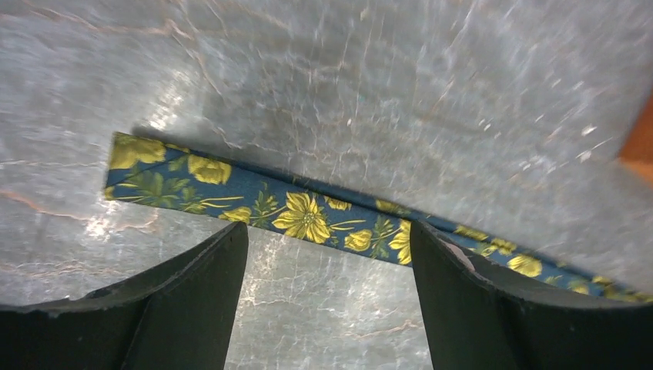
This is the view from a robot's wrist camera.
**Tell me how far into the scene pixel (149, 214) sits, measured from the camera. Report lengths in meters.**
0.211 m

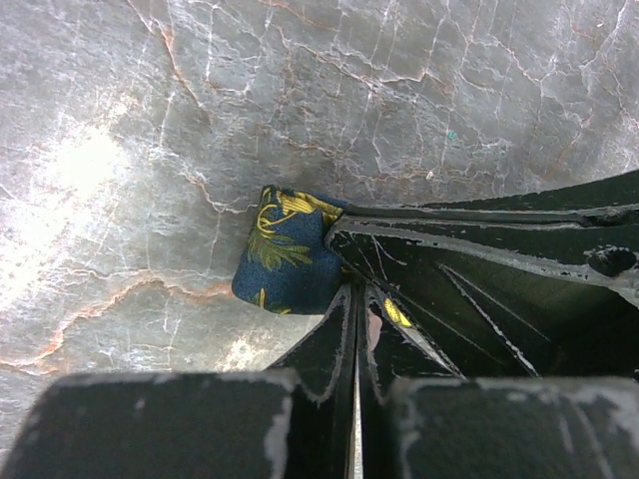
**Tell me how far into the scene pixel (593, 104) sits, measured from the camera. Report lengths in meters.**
0.187 m

